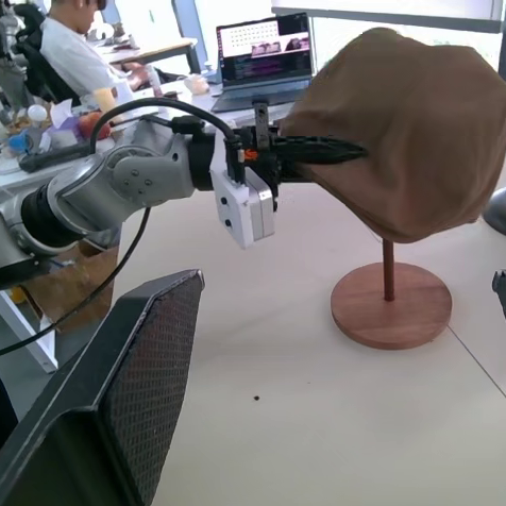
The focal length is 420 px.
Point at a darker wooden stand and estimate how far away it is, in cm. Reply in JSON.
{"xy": [390, 305], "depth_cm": 48.4}
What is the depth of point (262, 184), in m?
0.328
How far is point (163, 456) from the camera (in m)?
0.073
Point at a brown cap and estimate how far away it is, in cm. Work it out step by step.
Pixel: (429, 111)
Endpoints: (328, 62), (490, 195)
Size in pixels = √((490 − 328)² + (195 − 62)²) = 210 px
True size ≈ 19.0 cm
Distance = focal length × true size / size in pixels = 420 × 19.0 / 210 = 38.0 cm
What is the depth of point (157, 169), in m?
0.343
